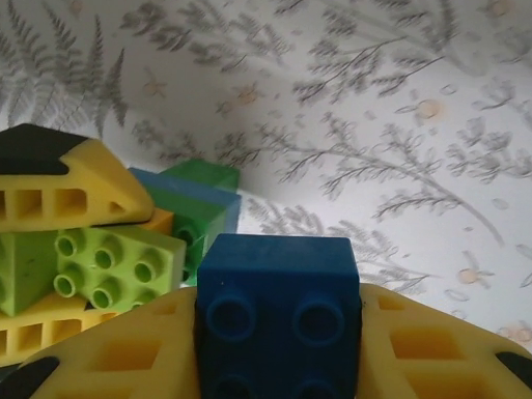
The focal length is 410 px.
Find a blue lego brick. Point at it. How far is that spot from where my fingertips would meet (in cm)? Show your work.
Where the fingertips would meet: pixel (275, 308), depth ≈ 9.3 cm
Blue lego brick: pixel (278, 304), depth ≈ 7.7 cm
Forward = object depth − fingertip depth = 7.7 − 9.3 = -1.6 cm
Right of the fingertips ≈ 0.0 cm
Down from the fingertips ≈ -0.7 cm
Distance = √(forward² + right² + down²) = √((-1.6)² + 0.0² + (-0.7)²) = 1.7 cm
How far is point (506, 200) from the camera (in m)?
0.197
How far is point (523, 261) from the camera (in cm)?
19.9
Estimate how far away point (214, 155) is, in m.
0.243
